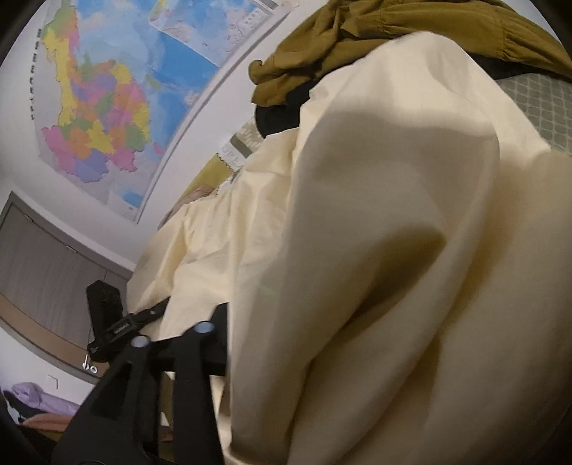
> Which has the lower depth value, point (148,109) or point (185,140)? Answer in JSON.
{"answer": "point (148,109)"}
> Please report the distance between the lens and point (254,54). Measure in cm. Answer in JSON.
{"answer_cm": 26.1}
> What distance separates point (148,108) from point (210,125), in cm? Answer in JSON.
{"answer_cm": 15.4}
